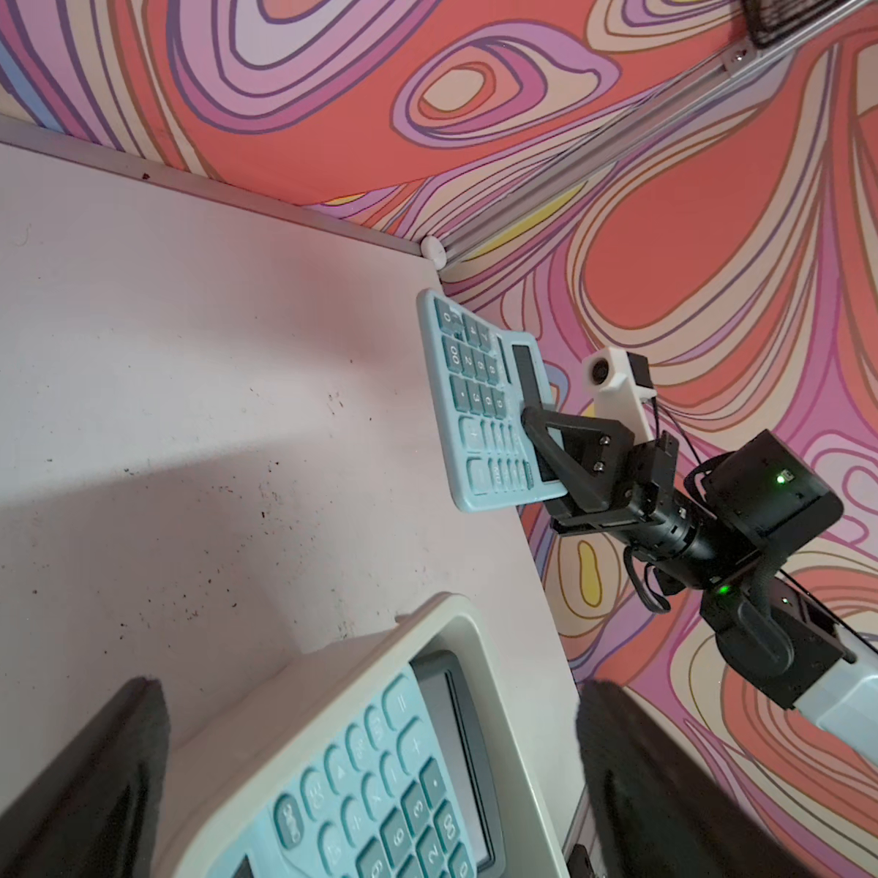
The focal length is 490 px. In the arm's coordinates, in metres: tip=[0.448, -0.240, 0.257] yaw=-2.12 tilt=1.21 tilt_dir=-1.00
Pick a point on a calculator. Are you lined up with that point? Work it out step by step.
Calculator: at (477, 410)
Spot straight below the gripper: (10, 731)
Gap right in the image ~ 0.121 m
Gap up in the image ~ 0.145 m
Image right, in the arm's axes = (cos(yaw), sin(yaw)) = (cos(-2.12), sin(-2.12)) = (-0.522, -0.853)
Image up, in the arm's axes = (-sin(yaw), cos(yaw)) = (0.853, -0.522)
Move = gap right * image right + gap up * image up = 0.121 * (-0.522, -0.853) + 0.145 * (0.853, -0.522) = (0.061, -0.179) m
Target = tip + move = (0.448, -0.240) + (0.061, -0.179) = (0.509, -0.419) m
Distance to move = sqrt(0.061**2 + (-0.179)**2) = 0.189 m
Lined up (within 0.02 m)? 0.189 >= 0.02, so no
